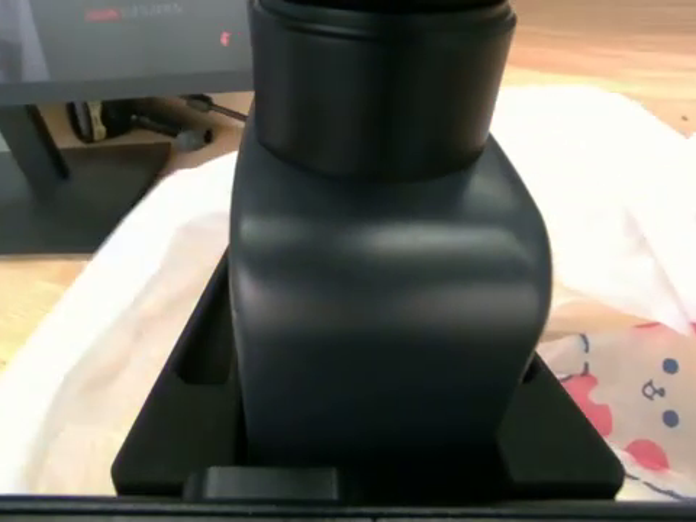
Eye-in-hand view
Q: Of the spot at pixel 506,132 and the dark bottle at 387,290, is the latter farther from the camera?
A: Nope
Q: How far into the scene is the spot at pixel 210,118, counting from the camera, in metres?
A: Around 0.530 metres
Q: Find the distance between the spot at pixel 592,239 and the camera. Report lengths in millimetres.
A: Around 222 millimetres
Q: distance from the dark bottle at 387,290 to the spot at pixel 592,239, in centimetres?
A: Around 19.6 centimetres
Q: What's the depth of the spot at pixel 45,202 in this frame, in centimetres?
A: Around 41.2 centimetres
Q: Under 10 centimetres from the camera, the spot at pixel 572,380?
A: Nope
